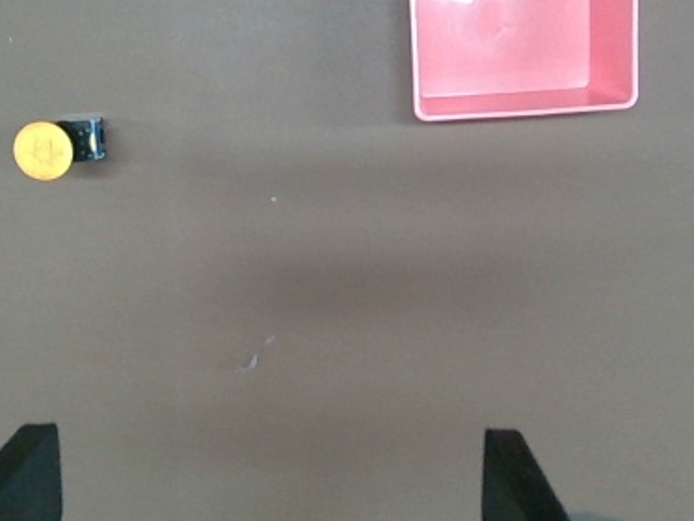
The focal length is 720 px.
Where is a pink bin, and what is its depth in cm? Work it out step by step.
Location: (521, 23)
Edges: (412, 35), (637, 21)
Apparent size = √((637 − 412)² + (35 − 21)²) = 225 px
Actual size ≈ 15.2 cm
Depth = focal length × actual size / apparent size = 720 × 15.2 / 225 = 48.6 cm
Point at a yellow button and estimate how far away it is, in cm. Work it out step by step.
Location: (43, 149)
Edges: (13, 150), (71, 150)
Apparent size = 71 − 13 = 58 px
Actual size ≈ 3.8 cm
Depth = focal length × actual size / apparent size = 720 × 3.8 / 58 = 47.2 cm
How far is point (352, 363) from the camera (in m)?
0.579
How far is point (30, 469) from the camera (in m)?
0.135
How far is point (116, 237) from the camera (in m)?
0.564
